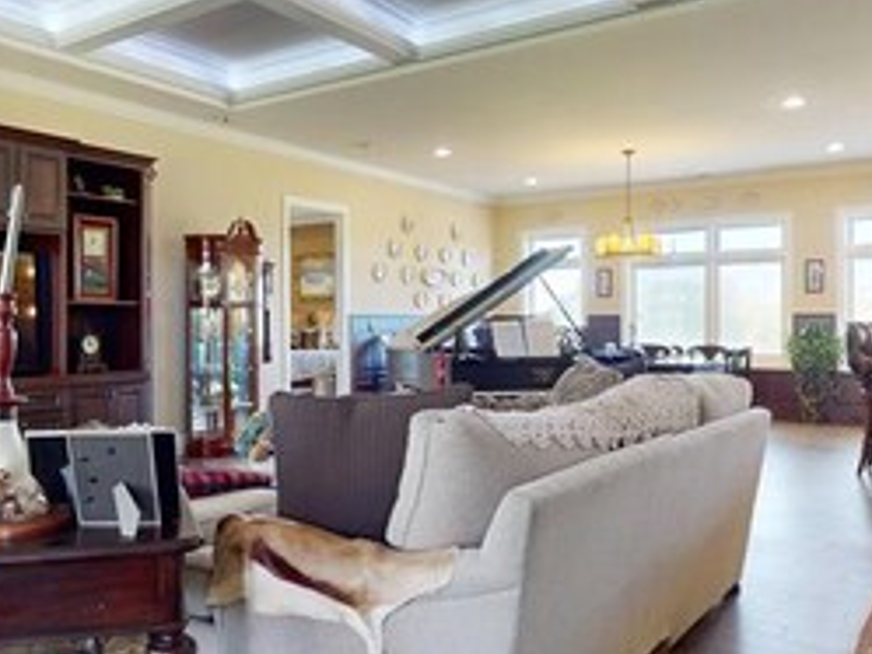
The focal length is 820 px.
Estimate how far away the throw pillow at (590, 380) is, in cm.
278.9
